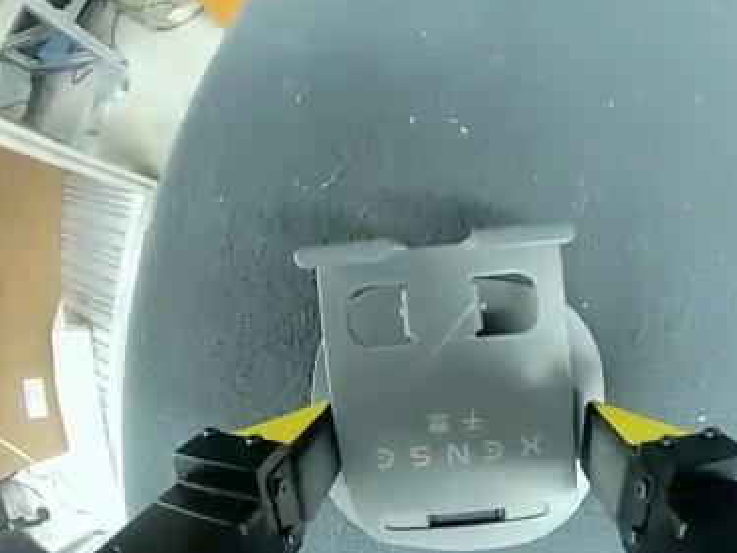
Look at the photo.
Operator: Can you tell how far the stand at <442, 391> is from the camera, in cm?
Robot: 9.5 cm.
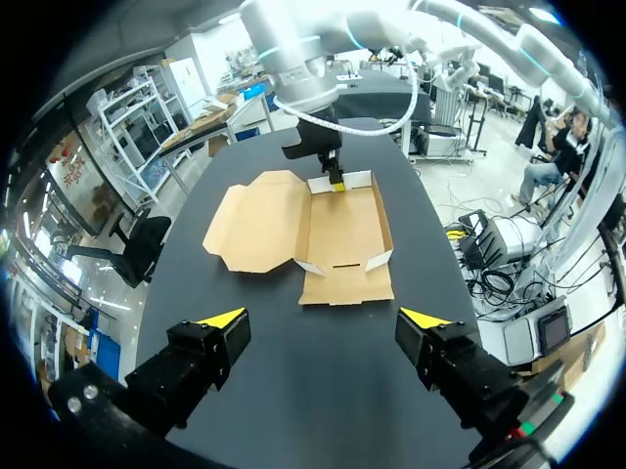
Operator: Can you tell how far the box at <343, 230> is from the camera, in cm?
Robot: 39.1 cm.
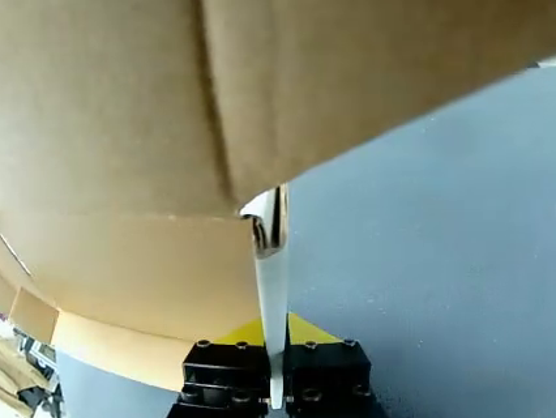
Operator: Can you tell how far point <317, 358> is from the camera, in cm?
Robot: 7.3 cm.
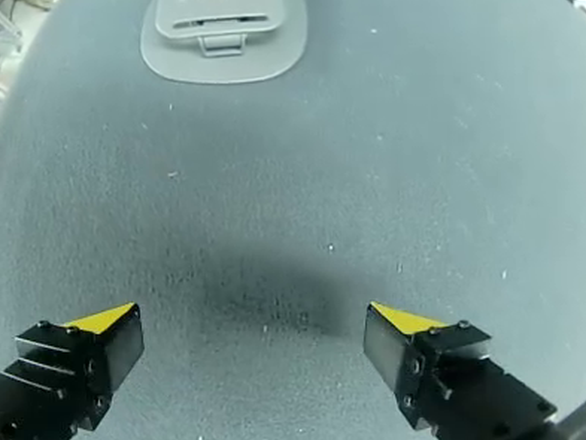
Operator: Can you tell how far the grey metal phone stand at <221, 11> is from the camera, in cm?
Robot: 11.3 cm.
